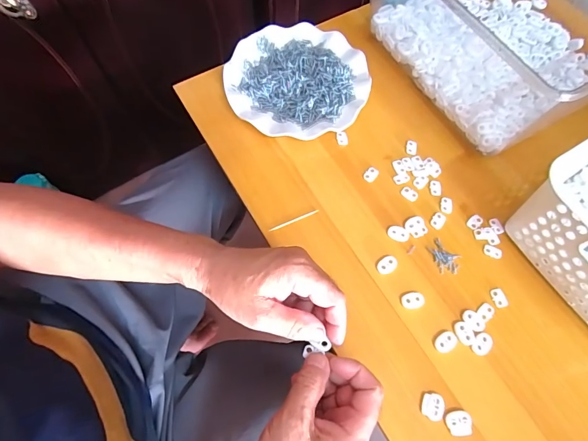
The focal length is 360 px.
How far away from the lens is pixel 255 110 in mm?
461

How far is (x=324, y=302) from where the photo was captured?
301 mm

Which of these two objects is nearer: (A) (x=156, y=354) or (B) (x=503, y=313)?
(B) (x=503, y=313)

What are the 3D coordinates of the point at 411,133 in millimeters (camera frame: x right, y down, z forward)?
(149, -110, 462)

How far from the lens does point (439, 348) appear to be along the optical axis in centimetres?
35.7

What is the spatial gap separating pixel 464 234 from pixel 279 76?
0.298 metres

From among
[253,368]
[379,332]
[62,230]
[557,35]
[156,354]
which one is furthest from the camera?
[557,35]

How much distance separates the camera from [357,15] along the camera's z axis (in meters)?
0.551

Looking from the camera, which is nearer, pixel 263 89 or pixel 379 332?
pixel 379 332

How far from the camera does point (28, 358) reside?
1.045ft

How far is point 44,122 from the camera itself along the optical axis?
2.073ft

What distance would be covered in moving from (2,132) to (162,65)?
0.298 m

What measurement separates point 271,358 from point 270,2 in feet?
2.191

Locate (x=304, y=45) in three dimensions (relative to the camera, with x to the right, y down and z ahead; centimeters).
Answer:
(1.5, -24.1, 50.2)

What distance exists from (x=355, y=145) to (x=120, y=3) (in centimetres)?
48.4

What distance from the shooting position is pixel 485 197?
0.430 meters

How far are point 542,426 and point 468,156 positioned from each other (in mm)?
294

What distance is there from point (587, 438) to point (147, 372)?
43.7 cm

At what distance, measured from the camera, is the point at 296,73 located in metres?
0.473

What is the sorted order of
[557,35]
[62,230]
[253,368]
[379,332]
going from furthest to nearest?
[557,35], [253,368], [379,332], [62,230]

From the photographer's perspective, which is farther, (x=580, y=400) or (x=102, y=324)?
(x=102, y=324)

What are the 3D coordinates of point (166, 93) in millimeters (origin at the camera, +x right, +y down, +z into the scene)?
(-268, -268, 766)

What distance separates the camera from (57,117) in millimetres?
639
